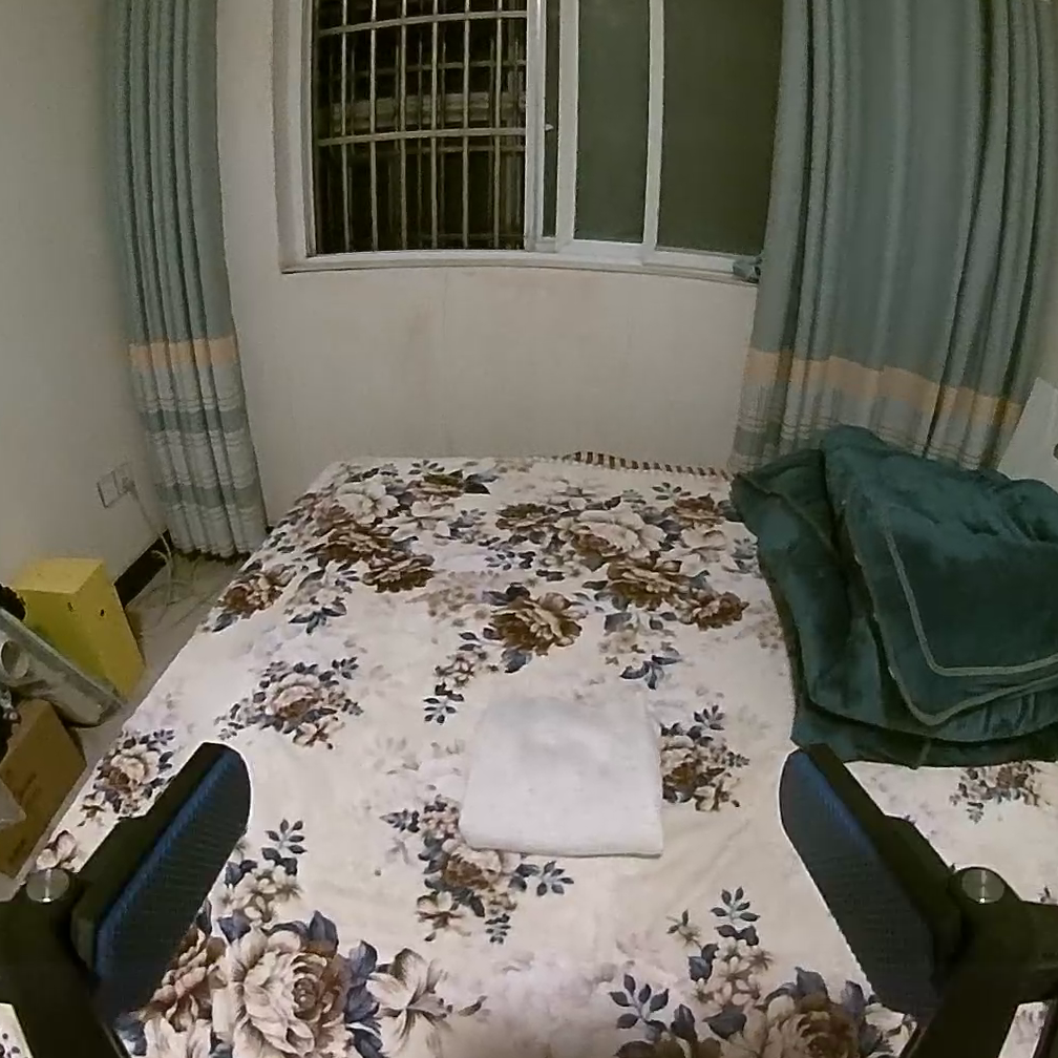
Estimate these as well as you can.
Prompt: How far does the camera sit from the white garment at 562,777? Roughly is fine.
Response: The camera is 827 mm from the white garment at 562,777.

Prompt: Distance from the floral bed sheet at 387,1014 to the white garment at 562,777? Roughly is fine.
Response: Approximately 391 mm.

Prompt: the white garment at 562,777, width
Roughly is fine.
Response: About 256 mm across.

Prompt: Checking: how far is the floral bed sheet at 387,1014 from my camera right now? Roughly is fine.
Response: It's about 554 mm away.

